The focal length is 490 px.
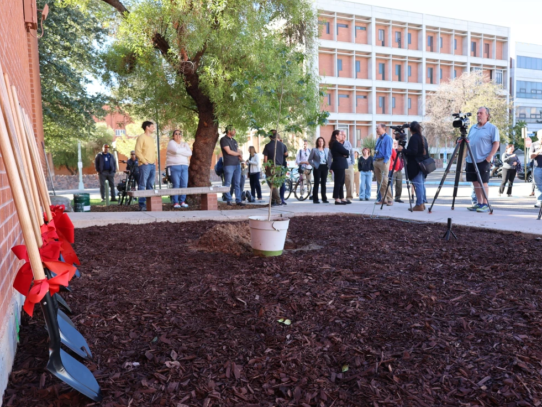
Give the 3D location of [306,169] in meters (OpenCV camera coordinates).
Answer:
(1.11, -1.05, 15.31)

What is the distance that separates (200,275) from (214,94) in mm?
7113

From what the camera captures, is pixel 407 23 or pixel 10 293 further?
pixel 407 23

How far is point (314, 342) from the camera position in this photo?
3.05m

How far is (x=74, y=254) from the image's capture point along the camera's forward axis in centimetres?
308

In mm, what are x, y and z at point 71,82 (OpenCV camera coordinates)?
(-7451, -4509, 18384)

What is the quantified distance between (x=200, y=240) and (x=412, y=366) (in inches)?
160

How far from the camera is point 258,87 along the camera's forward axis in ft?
20.6

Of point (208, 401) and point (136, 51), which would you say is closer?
point (208, 401)

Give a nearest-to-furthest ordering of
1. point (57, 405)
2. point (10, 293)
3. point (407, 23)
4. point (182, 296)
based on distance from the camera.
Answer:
point (57, 405), point (10, 293), point (182, 296), point (407, 23)

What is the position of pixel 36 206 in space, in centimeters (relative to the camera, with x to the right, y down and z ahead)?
(-157, 2, 329)

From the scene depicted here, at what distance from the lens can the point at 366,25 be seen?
51.1 m

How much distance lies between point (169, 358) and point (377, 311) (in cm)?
154

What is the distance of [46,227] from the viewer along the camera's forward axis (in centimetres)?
318

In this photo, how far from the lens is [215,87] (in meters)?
11.2

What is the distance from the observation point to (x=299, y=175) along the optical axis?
1565 cm

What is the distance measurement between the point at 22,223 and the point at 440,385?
214 centimetres

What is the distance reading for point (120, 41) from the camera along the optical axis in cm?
1127

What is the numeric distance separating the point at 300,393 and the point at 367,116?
51060 millimetres

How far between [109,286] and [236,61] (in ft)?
27.7

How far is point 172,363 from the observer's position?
2.76 meters

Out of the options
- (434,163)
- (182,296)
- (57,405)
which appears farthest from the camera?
(434,163)

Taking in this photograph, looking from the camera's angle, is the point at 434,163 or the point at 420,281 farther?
the point at 434,163
